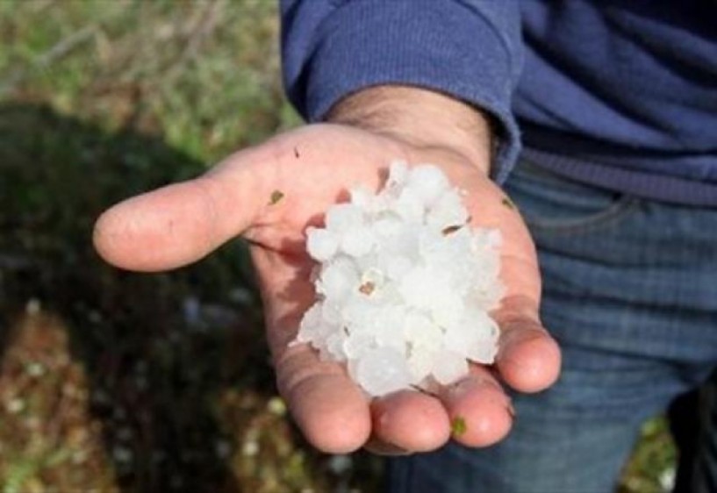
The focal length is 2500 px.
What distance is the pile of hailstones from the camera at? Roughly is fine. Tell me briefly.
90 centimetres, roughly.
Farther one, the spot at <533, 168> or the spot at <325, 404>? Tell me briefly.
The spot at <533, 168> lies farther out.
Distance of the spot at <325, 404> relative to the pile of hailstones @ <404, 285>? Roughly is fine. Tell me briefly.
Approximately 9 centimetres.
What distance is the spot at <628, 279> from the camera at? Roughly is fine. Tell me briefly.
Looks like 110 centimetres.
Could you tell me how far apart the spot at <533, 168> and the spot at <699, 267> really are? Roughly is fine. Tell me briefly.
8 centimetres or so.
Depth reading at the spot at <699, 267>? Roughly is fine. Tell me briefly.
About 108 centimetres from the camera.
